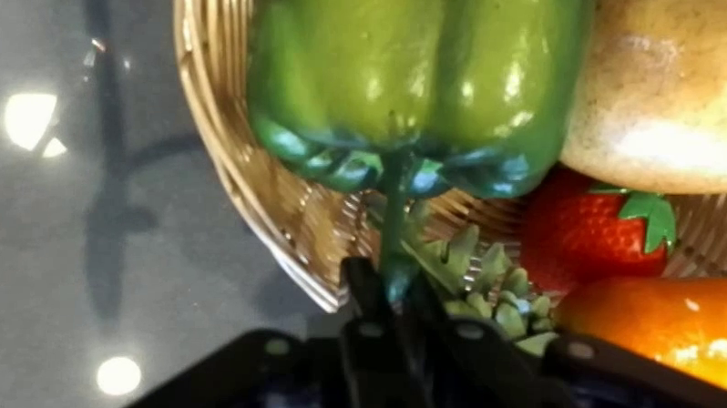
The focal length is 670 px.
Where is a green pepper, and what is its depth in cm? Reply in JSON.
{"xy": [424, 24], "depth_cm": 13.6}
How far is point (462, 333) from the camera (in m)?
0.128
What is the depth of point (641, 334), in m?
0.188
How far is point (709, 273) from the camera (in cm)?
23.7
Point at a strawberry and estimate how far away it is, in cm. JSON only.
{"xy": [598, 233], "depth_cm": 21.2}
